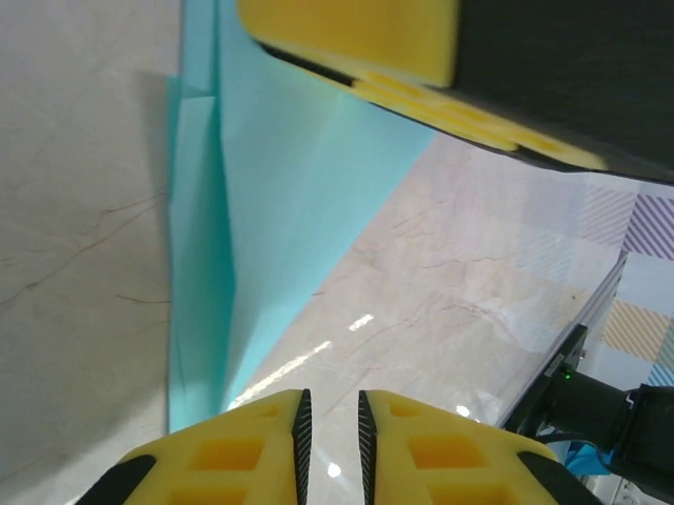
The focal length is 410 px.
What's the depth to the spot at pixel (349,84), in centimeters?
9.1 centimeters from the camera.
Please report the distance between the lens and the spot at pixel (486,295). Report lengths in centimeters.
23.1 centimeters.
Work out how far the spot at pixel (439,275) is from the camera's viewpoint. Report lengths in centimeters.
About 18.2 centimeters from the camera.
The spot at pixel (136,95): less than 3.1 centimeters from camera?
No.
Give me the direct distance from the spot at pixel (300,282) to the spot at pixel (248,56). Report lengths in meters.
0.060 meters
